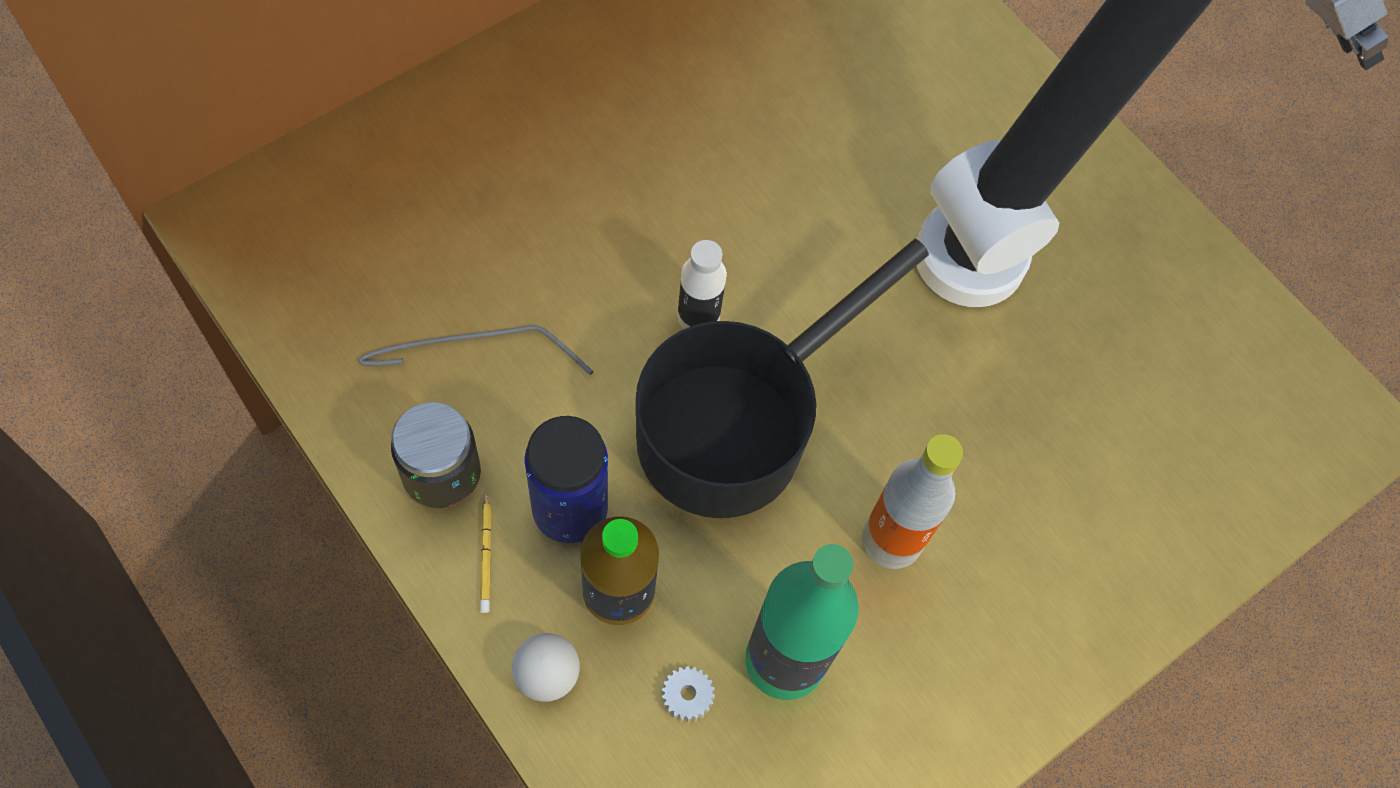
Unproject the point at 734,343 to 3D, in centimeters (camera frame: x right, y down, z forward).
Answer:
(3.4, -5.0, 136.5)

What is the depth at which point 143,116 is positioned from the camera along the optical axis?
4.414 ft

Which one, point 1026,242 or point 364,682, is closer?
point 1026,242

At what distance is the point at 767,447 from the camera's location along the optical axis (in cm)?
137.9

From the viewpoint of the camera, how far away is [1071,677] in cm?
130.6

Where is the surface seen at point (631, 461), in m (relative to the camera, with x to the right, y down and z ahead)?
(-0.068, 0.067, 1.368)

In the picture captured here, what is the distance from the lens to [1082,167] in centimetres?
154.5

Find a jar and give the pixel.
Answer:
(567, 478)

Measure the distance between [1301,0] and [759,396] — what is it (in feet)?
5.286

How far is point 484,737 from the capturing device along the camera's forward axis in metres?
1.842

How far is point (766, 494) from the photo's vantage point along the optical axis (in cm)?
131.7

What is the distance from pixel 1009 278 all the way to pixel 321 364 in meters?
0.709

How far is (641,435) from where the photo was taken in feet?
4.235

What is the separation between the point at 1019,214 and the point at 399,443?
0.626 metres

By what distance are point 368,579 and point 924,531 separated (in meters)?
0.958

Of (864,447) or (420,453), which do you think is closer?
(420,453)

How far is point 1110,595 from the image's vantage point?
134.2cm

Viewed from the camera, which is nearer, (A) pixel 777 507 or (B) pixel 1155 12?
(B) pixel 1155 12
